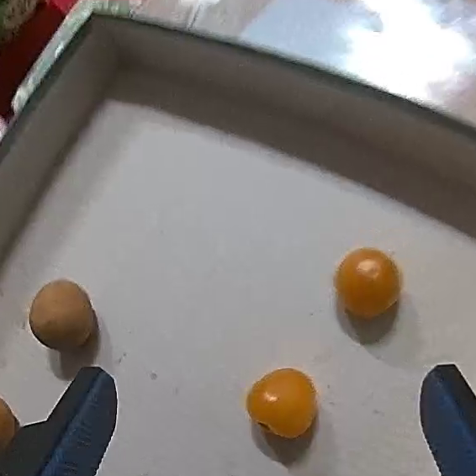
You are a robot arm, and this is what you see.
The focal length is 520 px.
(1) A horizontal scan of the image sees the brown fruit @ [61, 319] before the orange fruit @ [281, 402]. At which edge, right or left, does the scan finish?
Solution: right
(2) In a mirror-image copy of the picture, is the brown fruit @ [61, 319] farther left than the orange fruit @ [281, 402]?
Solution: no
